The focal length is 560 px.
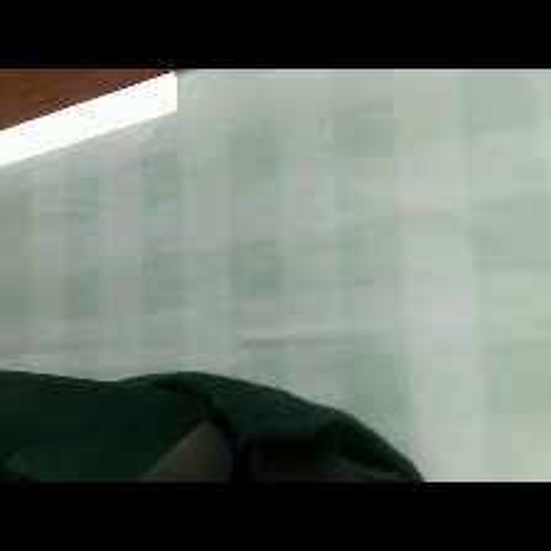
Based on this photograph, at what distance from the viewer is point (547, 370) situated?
11.79 inches

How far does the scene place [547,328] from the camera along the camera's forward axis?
302 mm

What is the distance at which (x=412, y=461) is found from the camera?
326mm

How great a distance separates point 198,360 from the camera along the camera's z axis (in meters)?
0.398

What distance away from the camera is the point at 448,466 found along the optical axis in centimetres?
31.6

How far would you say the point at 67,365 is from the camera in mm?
450

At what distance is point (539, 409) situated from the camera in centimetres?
30.0

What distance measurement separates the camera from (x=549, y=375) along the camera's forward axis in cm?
29.9
